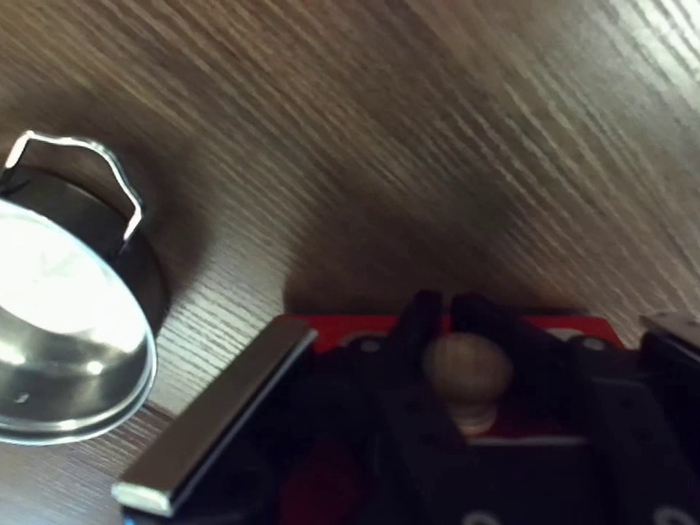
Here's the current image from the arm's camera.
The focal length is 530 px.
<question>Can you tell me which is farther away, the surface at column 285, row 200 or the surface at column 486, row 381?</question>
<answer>The surface at column 285, row 200</answer>
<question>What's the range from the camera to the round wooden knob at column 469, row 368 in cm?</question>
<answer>14.0 cm</answer>
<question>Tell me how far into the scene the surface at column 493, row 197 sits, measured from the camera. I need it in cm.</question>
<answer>17.2 cm</answer>
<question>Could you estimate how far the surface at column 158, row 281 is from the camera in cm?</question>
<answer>18.8 cm</answer>
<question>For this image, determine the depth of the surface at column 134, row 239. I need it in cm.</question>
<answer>17.7 cm</answer>
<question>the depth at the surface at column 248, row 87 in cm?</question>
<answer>15.8 cm</answer>
